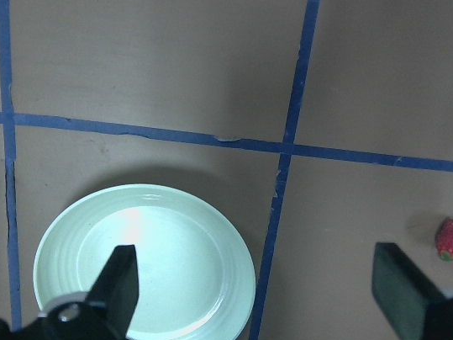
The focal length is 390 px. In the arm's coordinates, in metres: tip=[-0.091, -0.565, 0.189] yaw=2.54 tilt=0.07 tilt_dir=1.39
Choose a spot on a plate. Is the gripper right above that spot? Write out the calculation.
Plate: at (196, 270)
Where the gripper would land: (237, 147)
Offset right in the image ≈ -0.040 m
Offset up in the image ≈ -0.117 m
Image right, in the arm's axes = (cos(yaw), sin(yaw)) = (cos(2.54), sin(2.54)) = (-0.824, 0.566)
Image up, in the arm's axes = (-sin(yaw), cos(yaw)) = (-0.566, -0.824)
Move = offset right × image right + offset up × image up = -0.040 × (-0.824, 0.566) + (-0.117) × (-0.566, -0.824) = (0.099, 0.074) m
Target = tip + move = (-0.091, -0.565) + (0.099, 0.074) = (0.008, -0.491) m
Distance to move = √(0.099² + 0.074²) = 0.124 m
Lined up (within 0.02 m)? 0.124 ≥ 0.02, so no
